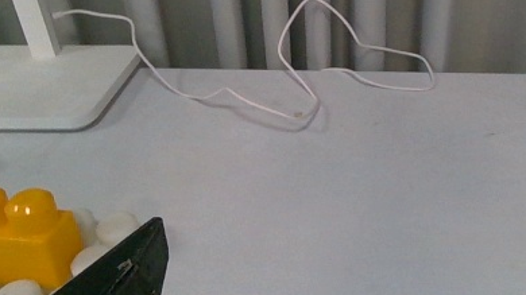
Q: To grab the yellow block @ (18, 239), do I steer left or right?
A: left
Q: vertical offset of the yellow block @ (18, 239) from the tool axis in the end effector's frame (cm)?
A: down 14.2
